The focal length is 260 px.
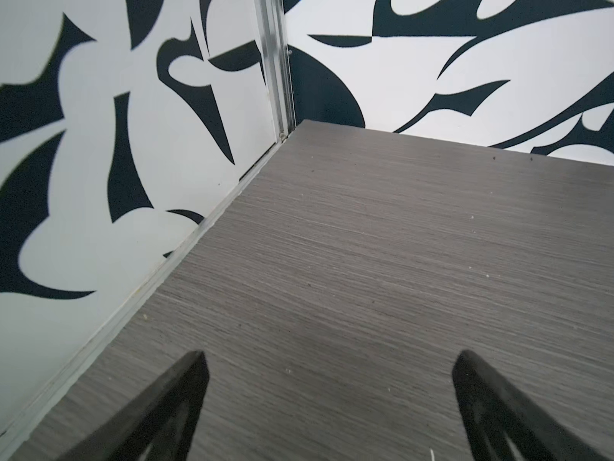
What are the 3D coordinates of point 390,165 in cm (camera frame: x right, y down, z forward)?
(11.9, -8.6, 35.2)

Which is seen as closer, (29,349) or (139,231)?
(29,349)

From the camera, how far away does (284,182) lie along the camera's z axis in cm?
34.5

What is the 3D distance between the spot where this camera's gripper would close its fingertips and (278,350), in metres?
0.117

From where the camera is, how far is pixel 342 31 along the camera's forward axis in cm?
38.0

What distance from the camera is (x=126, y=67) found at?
0.255 meters

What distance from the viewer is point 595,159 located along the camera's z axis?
1.117 ft

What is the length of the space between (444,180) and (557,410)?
0.237 meters

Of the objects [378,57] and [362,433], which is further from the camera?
[378,57]

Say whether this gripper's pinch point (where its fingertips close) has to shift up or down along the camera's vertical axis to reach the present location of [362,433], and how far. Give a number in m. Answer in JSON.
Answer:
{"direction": "down", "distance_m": 0.071}

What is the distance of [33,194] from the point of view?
0.220 m

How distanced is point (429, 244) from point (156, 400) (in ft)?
0.814

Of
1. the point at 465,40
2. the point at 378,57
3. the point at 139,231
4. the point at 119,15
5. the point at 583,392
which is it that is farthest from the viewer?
the point at 378,57

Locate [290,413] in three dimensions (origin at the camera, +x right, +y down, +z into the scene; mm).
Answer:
(-10, 112, 175)

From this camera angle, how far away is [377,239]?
0.267 m

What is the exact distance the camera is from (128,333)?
0.740 feet

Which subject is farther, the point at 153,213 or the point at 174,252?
the point at 174,252

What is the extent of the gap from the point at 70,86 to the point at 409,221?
1.079ft

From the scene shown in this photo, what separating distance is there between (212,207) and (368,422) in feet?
1.074

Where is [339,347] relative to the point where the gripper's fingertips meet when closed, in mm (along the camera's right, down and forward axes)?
(19, 36, 103)

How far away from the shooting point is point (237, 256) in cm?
26.9

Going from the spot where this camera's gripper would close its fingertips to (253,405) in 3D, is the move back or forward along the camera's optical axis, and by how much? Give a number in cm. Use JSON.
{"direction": "forward", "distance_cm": 8.5}

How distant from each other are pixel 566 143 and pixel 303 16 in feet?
1.431

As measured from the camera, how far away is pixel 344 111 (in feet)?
1.486

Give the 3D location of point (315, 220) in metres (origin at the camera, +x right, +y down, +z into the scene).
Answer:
(0.012, -0.012, 0.295)

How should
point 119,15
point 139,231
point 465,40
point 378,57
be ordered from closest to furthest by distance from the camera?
1. point 119,15
2. point 139,231
3. point 465,40
4. point 378,57

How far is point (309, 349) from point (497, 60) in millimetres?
416
